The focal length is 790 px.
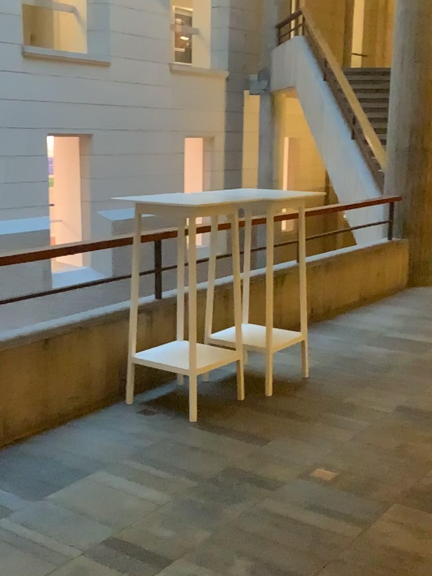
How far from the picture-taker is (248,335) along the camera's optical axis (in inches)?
192

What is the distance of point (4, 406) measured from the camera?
3931 millimetres

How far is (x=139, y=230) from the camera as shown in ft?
14.5

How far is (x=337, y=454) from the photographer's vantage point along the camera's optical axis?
12.6 ft

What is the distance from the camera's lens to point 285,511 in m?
3.26

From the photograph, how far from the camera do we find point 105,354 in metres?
4.54

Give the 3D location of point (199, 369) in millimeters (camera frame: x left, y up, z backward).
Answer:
(96, -460, -4510)

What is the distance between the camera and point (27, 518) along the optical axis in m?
3.15

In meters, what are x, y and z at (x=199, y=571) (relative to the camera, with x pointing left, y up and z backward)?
(0.06, -1.00, -2.80)

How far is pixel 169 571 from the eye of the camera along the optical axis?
9.16ft

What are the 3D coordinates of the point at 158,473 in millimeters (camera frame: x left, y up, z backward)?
(264, -845, -3611)

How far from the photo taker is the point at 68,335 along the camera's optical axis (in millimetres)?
4304
